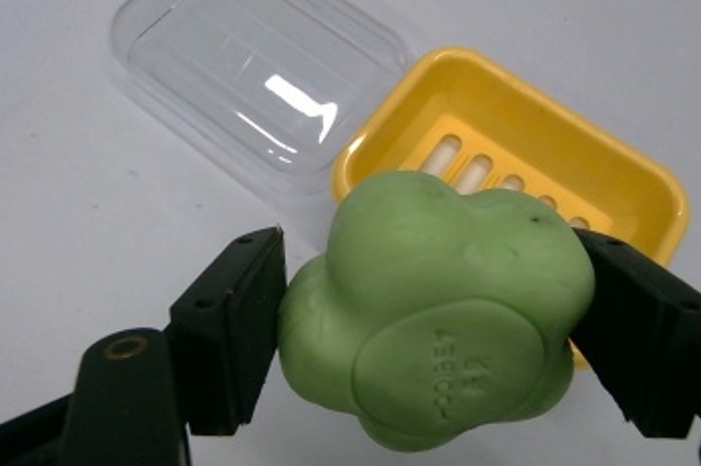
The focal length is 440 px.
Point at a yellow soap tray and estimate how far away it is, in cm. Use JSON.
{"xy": [464, 125], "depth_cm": 20.7}
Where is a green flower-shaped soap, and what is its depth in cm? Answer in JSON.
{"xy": [436, 306], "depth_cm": 7.2}
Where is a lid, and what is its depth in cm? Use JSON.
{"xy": [266, 75], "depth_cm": 22.2}
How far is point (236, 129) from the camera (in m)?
0.213
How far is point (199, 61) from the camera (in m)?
0.223
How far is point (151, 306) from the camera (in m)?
0.188
